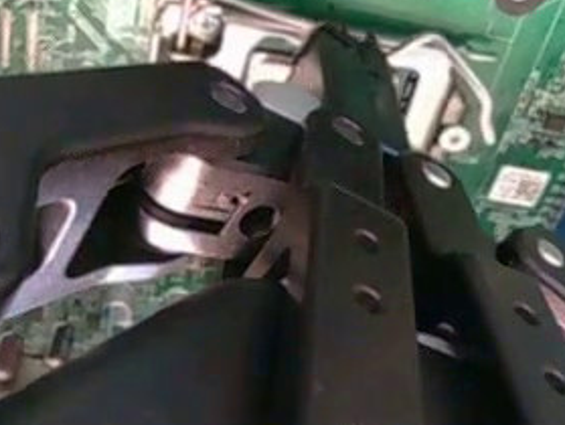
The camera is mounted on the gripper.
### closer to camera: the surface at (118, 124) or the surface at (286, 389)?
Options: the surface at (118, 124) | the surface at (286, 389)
the surface at (286, 389)

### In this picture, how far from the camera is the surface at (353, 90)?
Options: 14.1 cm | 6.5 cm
14.1 cm

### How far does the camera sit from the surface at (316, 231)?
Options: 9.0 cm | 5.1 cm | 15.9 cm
9.0 cm

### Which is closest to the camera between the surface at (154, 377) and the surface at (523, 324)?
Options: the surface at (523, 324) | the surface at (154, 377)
the surface at (154, 377)

